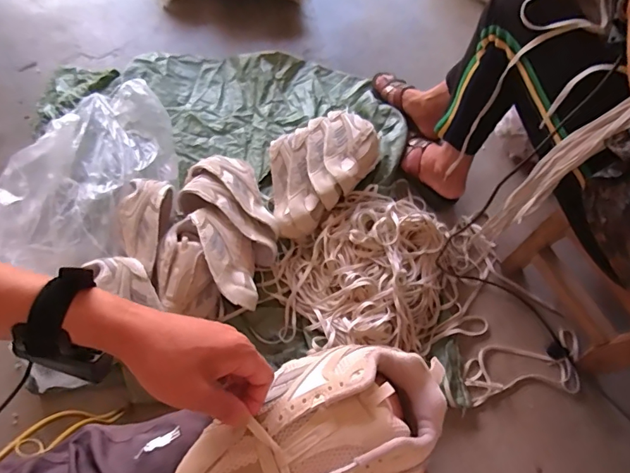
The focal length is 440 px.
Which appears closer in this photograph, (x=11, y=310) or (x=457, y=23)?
(x=11, y=310)

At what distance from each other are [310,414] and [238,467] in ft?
0.235

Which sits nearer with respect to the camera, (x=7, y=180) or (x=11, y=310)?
(x=11, y=310)

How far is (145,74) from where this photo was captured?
3.591ft

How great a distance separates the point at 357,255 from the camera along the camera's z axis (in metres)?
0.879

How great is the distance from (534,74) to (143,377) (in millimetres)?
616

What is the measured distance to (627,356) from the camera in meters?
0.752

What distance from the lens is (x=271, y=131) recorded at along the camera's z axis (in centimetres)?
105.6

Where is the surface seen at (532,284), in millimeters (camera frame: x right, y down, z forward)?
(467, 104, 952)

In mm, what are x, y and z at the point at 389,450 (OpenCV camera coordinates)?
(59, 169, 350)

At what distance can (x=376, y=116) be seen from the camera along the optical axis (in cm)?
105.2

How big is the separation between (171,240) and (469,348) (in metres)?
0.624

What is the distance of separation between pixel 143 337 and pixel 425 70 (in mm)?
1190

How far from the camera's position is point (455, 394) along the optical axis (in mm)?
856

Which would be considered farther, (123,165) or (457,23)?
(457,23)

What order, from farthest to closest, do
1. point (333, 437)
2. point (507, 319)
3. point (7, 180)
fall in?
point (507, 319), point (7, 180), point (333, 437)

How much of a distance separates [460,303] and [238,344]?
2.257ft

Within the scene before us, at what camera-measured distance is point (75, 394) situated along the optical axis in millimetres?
810

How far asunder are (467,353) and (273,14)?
3.302 ft

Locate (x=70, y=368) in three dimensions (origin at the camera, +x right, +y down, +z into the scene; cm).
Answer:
(-20.1, 10.9, 36.5)

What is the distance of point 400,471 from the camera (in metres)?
0.373

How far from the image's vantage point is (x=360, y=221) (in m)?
0.901

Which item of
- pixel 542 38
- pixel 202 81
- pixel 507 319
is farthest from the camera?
pixel 202 81
